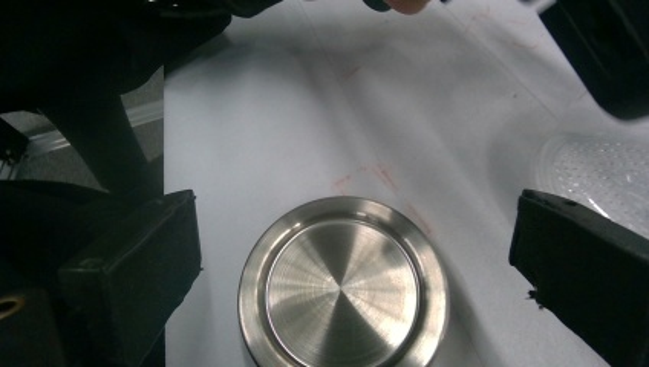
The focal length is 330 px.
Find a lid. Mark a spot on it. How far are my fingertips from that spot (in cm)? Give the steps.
Where the fingertips would meet: pixel (350, 202), depth ≈ 11.2 cm
Lid: pixel (343, 298), depth ≈ 11.2 cm
Forward = object depth − fingertip depth = 11.2 − 11.2 = 0.0 cm
Right of the fingertips ≈ -0.2 cm
Down from the fingertips ≈ 3.3 cm
Total distance = √(forward² + right² + down²) = √(0.0² + (-0.2)² + 3.3²) = 3.3 cm
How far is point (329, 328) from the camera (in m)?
0.108
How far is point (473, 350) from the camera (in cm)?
11.6
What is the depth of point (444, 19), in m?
0.224
